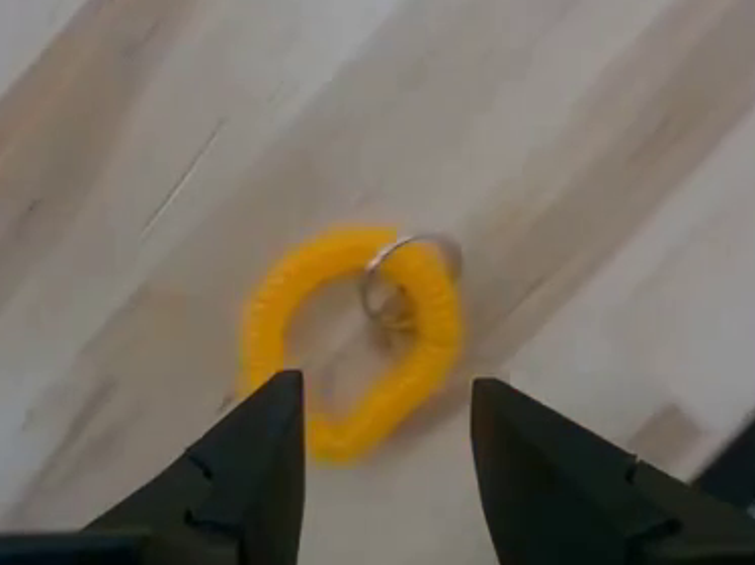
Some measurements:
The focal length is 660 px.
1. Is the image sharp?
No, the image is rather blurry.
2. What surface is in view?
It is a light wooden surface with darker brown streaks.
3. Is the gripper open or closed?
It is open.
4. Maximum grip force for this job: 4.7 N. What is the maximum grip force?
The maximum grip force is 4.7 N.
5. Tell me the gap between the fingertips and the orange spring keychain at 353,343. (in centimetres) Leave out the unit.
6.7
